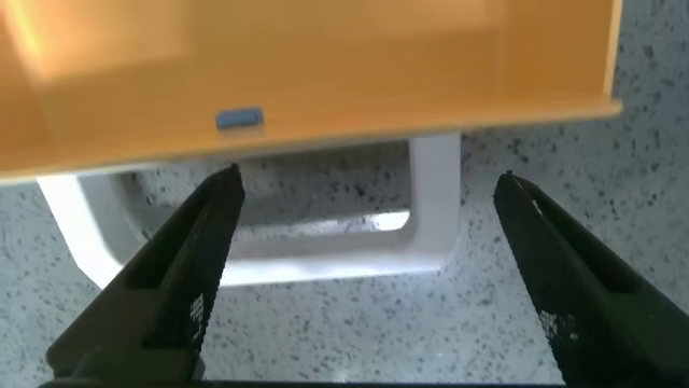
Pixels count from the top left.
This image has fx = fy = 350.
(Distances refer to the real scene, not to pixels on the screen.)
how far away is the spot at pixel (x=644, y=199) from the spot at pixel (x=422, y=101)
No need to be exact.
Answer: 107mm
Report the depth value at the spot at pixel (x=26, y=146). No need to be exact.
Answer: 135mm
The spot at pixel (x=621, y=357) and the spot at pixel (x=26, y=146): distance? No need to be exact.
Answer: 196mm
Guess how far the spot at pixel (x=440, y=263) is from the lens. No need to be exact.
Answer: 125mm
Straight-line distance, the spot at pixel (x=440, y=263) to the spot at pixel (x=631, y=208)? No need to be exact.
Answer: 97mm
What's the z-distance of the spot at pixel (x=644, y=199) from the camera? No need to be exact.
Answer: 150mm
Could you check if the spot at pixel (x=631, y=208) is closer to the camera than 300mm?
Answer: yes
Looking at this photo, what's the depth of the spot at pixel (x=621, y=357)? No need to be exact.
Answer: 65mm
